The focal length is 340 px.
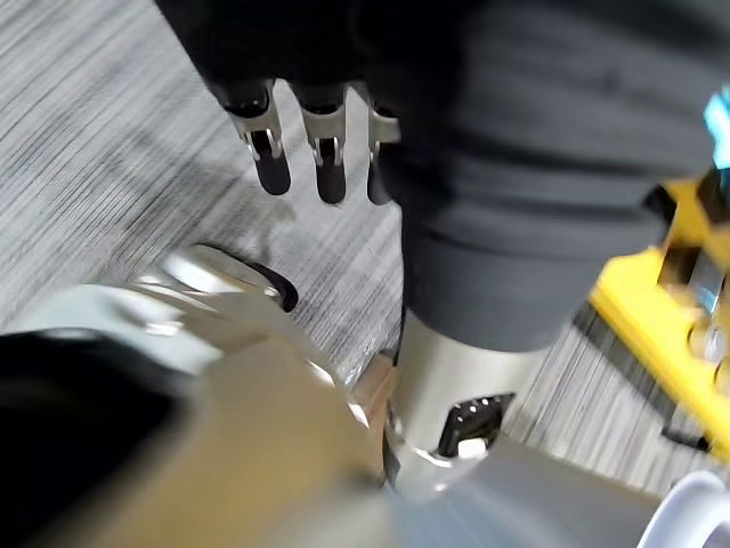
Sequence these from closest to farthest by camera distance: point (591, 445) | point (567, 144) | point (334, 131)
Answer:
1. point (567, 144)
2. point (334, 131)
3. point (591, 445)

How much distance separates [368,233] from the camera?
0.623 metres

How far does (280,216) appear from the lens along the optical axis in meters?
0.575

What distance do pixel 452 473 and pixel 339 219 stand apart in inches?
20.64

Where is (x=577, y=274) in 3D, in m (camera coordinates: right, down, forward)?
(0.042, -0.002, 0.071)

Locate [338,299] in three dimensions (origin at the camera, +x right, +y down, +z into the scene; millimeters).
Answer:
(-62, 27, 597)

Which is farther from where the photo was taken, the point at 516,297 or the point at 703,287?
the point at 703,287

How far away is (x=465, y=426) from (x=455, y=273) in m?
0.059

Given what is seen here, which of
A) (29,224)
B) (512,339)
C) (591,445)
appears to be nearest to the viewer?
(512,339)

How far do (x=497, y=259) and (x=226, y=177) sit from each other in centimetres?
57.8

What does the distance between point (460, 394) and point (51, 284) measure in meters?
0.628

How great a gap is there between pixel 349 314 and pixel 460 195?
1.788 ft

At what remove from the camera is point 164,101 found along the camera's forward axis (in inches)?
21.28

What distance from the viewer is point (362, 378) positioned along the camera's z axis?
0.607m

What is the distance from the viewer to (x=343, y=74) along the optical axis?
80 mm

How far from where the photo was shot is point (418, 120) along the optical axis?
66 millimetres

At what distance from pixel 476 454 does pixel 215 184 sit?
1.852ft

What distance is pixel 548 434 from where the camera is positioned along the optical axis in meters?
0.771

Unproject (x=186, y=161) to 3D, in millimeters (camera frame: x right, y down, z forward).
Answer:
(-295, -193, 544)

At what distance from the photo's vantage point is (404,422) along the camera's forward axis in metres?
0.117

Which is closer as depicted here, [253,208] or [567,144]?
[567,144]

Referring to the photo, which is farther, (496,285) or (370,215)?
(370,215)

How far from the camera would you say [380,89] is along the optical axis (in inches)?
2.76
